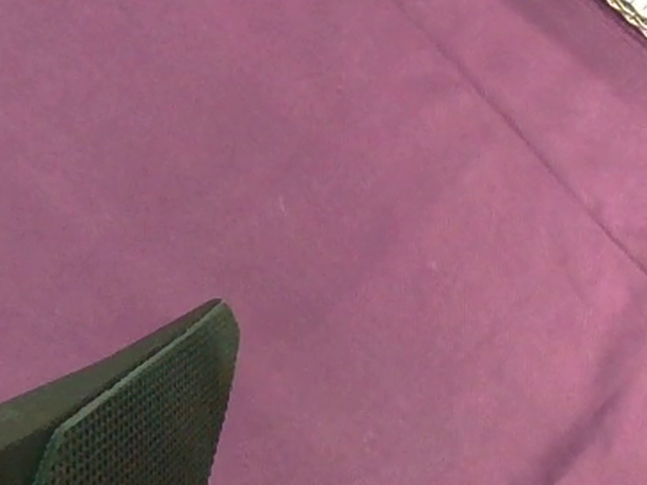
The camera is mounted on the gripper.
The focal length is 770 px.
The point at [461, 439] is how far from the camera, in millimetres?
approximately 264 millimetres
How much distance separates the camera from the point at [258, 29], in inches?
approximately 11.0 inches
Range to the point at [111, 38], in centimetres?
approximately 27.0 centimetres
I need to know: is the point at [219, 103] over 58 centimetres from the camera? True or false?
false
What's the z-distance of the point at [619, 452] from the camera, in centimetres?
approximately 27.3 centimetres
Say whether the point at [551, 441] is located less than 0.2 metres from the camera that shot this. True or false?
false
